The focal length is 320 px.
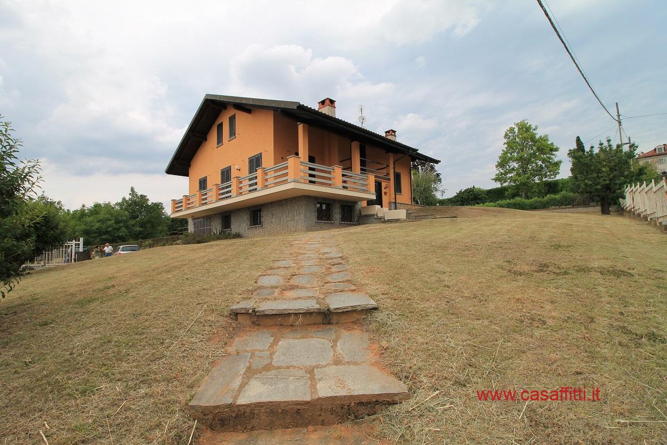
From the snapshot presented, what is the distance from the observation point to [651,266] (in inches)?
167

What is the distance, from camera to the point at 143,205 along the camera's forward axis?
176ft

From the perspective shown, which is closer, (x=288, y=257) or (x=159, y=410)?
(x=159, y=410)

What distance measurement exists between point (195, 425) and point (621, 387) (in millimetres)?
2790

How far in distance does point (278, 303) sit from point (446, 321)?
1.77m

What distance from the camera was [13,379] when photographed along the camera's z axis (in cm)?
256

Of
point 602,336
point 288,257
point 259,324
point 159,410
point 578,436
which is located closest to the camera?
point 578,436

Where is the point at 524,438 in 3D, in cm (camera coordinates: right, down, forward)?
(108, 122, 179)

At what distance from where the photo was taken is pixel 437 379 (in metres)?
2.27

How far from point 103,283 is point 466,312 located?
19.1 ft

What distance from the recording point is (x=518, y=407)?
2.01m

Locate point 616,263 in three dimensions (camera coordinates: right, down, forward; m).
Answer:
(3.94, 0.57, 4.40)

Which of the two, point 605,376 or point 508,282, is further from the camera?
point 508,282

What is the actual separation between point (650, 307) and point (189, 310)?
4.75 meters

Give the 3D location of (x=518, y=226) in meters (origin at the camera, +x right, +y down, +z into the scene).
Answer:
(5.02, 0.10, 8.57)

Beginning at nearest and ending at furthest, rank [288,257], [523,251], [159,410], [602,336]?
[159,410] < [602,336] < [523,251] < [288,257]

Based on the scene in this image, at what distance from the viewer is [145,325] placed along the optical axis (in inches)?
129

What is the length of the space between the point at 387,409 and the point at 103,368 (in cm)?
231

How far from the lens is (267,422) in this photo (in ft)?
6.86

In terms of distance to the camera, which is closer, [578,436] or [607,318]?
[578,436]

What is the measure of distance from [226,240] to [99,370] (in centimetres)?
1285

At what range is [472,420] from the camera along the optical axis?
1927 millimetres

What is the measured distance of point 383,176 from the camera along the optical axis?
18.4m
